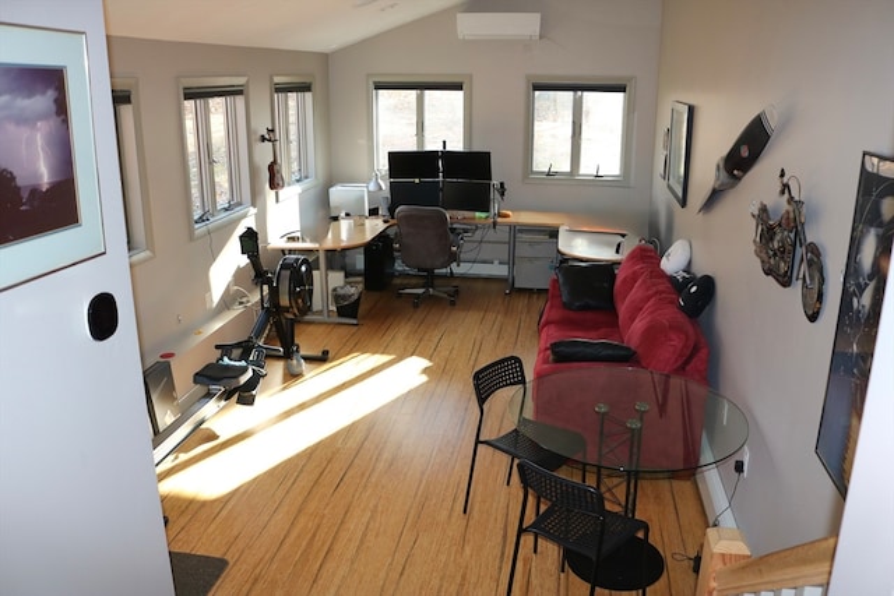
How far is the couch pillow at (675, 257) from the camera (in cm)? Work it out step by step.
Edge pixels: (675, 240), (675, 274)
True size ≈ 23.6 cm
Apparent size = 274 - 240 = 34 px
Focal length ≈ 750 px
Depth = focal length × true size / apparent size = 750 × 23.6 / 34 = 520.6 cm
